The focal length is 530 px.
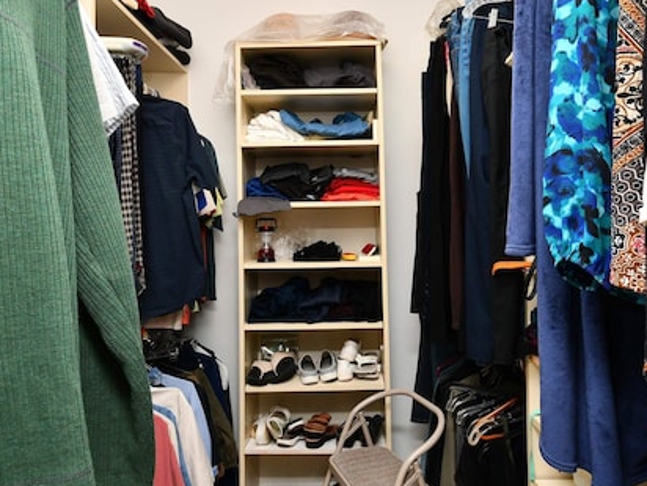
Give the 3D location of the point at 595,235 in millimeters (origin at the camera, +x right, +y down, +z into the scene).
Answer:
(375, -11, 720)

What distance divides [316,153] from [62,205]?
188 cm

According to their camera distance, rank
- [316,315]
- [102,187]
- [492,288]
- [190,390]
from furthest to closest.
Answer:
[316,315]
[190,390]
[492,288]
[102,187]

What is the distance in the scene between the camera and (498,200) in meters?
1.20

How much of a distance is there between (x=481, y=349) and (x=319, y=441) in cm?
101

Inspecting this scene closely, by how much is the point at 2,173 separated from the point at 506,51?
3.83ft

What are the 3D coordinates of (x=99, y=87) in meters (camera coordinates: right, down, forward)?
(-0.32, -0.22, 0.79)

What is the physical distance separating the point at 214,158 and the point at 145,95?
19.0 inches

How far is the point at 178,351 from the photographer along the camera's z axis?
2.16m

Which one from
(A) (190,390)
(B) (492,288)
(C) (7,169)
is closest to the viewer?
(C) (7,169)

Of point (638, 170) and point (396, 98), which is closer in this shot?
point (638, 170)

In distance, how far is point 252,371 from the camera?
2.20 m

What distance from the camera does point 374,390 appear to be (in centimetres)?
223

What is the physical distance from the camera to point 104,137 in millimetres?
678

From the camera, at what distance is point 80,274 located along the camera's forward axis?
1.97 feet

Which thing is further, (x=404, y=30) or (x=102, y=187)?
(x=404, y=30)

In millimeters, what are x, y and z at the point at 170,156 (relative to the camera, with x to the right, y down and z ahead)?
(-522, -296, 1851)

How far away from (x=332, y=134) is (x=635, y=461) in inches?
63.4

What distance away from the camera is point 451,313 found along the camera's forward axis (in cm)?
165

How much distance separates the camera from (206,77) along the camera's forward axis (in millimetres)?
2455

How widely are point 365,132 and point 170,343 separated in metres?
1.12

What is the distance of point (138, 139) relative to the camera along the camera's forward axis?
5.96 feet

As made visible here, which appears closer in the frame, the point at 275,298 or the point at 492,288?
the point at 492,288
